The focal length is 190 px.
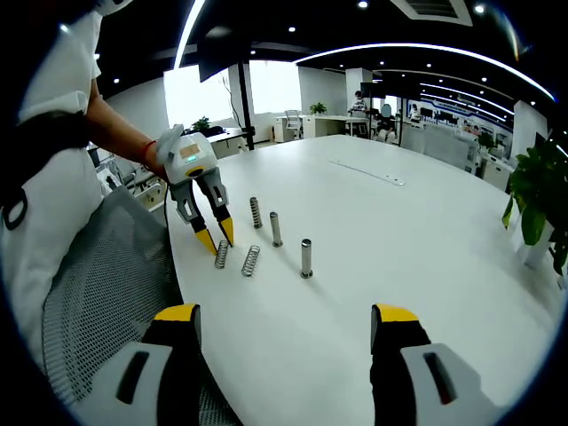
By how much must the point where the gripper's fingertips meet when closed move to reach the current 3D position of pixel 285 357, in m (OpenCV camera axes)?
(-0.006, 0.077, 0.029)

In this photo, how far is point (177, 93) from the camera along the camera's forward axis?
3.084 m

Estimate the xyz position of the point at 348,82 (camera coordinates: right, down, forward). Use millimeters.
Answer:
(1941, -4387, 4516)

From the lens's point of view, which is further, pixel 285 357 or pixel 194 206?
pixel 194 206

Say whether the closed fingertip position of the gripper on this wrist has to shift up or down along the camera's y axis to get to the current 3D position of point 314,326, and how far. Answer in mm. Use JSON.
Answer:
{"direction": "down", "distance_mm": 55}

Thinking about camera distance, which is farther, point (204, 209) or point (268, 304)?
point (204, 209)

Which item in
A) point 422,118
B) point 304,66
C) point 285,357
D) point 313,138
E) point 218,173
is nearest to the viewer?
point 285,357

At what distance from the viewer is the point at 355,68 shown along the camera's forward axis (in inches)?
160.02

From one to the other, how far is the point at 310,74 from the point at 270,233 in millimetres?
6362

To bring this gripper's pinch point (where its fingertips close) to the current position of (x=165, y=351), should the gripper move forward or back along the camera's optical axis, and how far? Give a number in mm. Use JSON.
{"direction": "back", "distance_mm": 71}

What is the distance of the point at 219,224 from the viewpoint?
0.968ft

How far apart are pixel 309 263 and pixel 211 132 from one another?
2412mm

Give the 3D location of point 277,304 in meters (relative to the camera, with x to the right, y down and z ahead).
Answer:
(-0.012, 0.102, 0.211)

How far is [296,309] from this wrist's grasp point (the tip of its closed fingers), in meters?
0.090

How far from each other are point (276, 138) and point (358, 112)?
237.6 centimetres

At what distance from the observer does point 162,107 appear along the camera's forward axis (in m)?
3.070

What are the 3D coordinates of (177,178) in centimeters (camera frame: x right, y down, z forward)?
(-14.9, -5.7, 22.2)

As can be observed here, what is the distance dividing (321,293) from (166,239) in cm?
33.7

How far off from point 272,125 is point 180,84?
287.5cm

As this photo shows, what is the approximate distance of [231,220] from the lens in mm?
299

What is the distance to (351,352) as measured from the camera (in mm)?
150

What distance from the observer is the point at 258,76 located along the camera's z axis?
3991 millimetres

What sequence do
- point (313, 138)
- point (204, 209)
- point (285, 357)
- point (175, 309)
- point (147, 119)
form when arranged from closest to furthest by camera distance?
1. point (175, 309)
2. point (285, 357)
3. point (204, 209)
4. point (313, 138)
5. point (147, 119)

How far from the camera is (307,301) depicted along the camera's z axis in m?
0.212

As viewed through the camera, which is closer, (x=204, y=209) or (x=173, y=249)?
(x=173, y=249)

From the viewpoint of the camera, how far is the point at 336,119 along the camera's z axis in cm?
328.8

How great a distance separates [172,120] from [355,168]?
4.591 m
